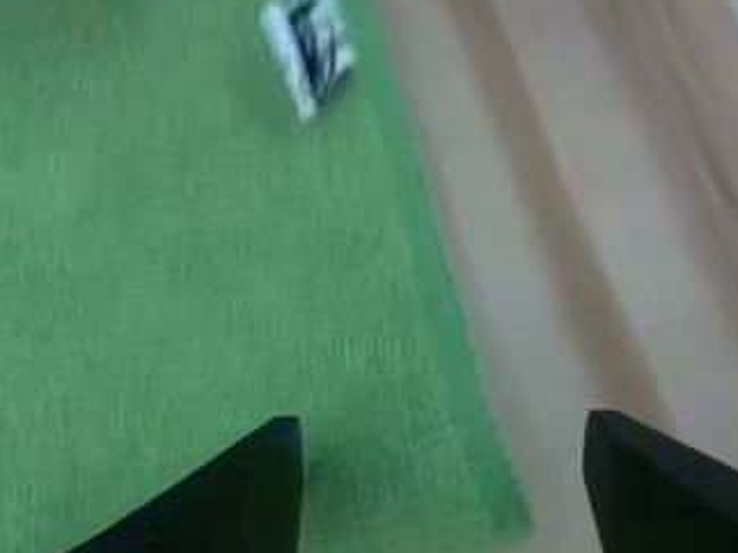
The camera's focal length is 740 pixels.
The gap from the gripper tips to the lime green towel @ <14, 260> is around 3.5 in.
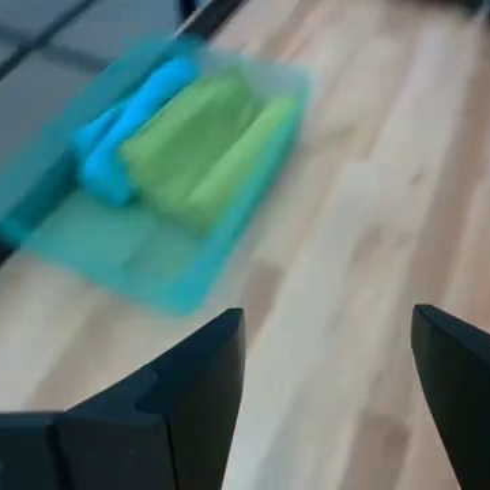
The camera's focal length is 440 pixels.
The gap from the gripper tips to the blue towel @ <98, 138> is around 14.0 in.
